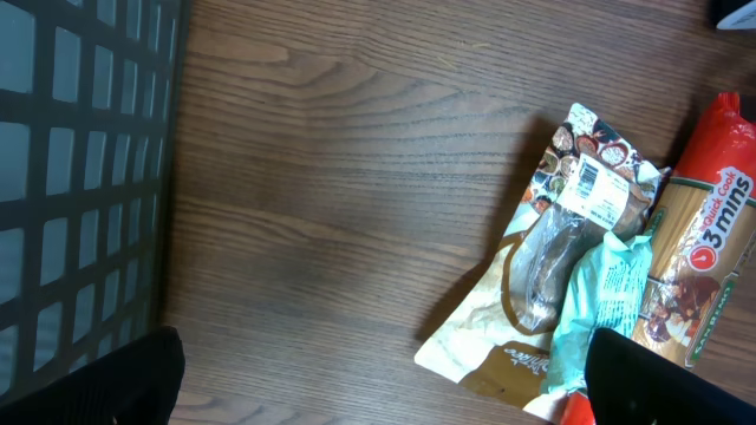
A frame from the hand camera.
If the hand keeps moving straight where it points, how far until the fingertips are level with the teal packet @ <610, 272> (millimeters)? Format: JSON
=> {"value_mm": 147}
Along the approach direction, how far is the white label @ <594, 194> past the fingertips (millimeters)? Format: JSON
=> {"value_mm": 177}
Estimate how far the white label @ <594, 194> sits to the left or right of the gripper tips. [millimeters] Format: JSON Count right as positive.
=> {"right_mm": 151}
